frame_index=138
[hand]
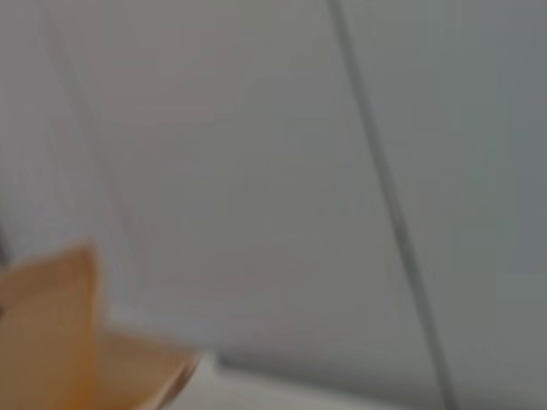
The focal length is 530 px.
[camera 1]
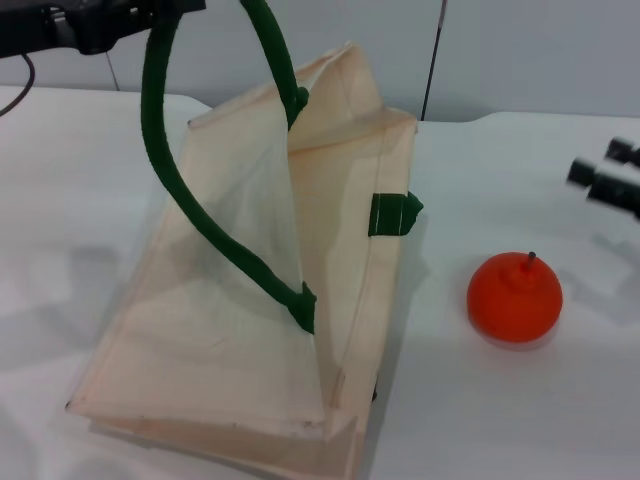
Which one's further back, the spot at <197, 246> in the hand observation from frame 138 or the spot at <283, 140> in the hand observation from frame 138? The spot at <197, 246> in the hand observation from frame 138 is further.
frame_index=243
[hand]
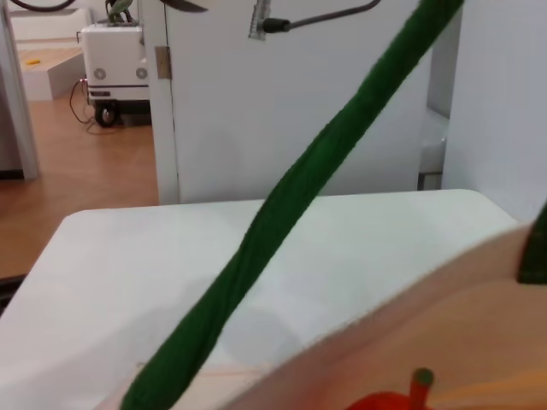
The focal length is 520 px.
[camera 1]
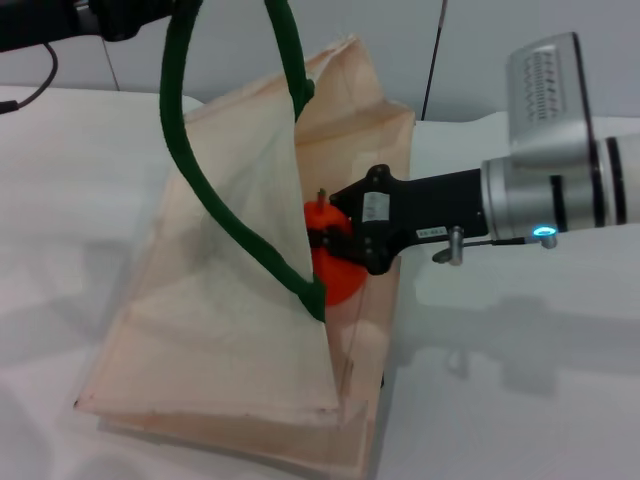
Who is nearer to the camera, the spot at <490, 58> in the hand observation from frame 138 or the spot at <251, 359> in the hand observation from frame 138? That's the spot at <490, 58> in the hand observation from frame 138.
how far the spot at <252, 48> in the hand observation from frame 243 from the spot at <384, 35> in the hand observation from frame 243 Around 186 millimeters, point to point.
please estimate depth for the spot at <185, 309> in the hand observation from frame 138 It's roughly 615 millimeters from the lens.
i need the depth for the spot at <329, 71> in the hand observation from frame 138 That's 371 millimeters.
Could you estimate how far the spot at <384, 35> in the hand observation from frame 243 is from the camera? It's about 731 millimeters away.
